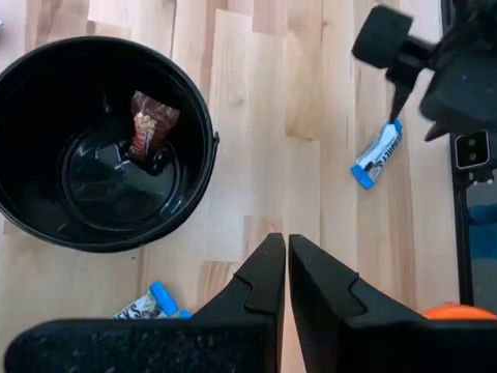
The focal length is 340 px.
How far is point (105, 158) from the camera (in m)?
0.326
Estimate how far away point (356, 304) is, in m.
0.062
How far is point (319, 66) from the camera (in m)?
0.407
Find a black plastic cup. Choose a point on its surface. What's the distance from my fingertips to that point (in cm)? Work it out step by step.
Where the fingertips would meet: at (287, 248), depth: about 11.0 cm
Black plastic cup: at (89, 140), depth: about 32.4 cm
Ahead = object depth - fingertip depth = 32.4 - 11.0 = 21.4 cm
Right of the fingertips: about -17.3 cm
Down from the fingertips: about -6.7 cm
Distance = sqrt(ahead^2 + right^2 + down^2) = sqrt(21.4^2 + (-17.3)^2 + (-6.7)^2) = 28.3 cm
